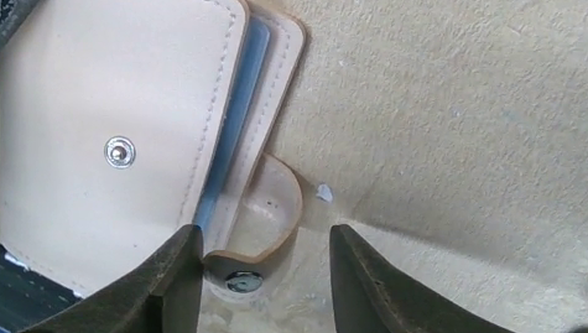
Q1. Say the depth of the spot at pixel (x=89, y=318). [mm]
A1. Roughly 80 mm.

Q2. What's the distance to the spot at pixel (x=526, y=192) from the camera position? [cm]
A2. 13.6 cm from the camera.

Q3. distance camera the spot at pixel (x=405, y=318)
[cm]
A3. 8.2 cm from the camera.

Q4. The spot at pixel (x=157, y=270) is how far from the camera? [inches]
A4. 4.1 in, roughly.

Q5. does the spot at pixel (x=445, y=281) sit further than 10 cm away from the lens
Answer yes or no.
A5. Yes.

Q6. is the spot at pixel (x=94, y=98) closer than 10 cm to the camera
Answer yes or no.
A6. No.

